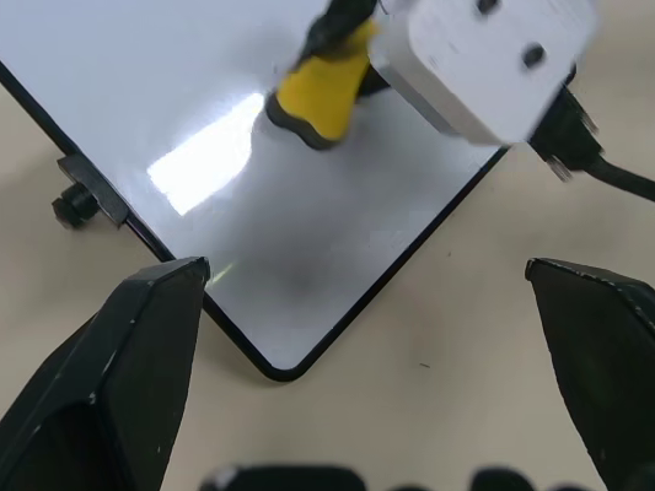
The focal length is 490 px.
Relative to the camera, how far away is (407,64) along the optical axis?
10.8 centimetres

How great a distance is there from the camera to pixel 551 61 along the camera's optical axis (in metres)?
0.123

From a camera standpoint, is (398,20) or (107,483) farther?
(398,20)

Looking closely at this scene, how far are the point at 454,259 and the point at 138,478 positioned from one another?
191 mm

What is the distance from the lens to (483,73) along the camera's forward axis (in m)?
0.115

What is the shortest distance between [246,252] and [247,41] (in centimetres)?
8.6

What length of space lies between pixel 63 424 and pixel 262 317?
119 mm

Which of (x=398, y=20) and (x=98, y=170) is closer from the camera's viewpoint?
(x=398, y=20)

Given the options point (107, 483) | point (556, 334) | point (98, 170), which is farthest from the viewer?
point (98, 170)

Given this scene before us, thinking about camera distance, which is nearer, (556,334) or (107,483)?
(107,483)

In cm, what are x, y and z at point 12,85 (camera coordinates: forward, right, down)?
(15.4, -10.2, -5.2)

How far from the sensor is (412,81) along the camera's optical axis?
11.2cm

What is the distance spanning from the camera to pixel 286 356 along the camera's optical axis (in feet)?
0.581

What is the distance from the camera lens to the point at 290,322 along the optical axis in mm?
180

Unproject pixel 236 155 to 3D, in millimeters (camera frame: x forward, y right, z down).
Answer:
(182, -34, -34)

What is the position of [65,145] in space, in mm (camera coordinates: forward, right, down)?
(157, -86, -33)

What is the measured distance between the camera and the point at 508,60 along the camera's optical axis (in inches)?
4.65

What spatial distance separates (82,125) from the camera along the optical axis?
161mm

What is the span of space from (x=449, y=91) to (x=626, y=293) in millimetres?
60

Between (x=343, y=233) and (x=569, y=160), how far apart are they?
0.287ft

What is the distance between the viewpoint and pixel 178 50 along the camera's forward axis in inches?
7.07

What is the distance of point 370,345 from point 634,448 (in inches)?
5.87

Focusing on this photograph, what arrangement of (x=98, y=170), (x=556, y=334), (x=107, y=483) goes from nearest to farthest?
(x=107, y=483), (x=556, y=334), (x=98, y=170)
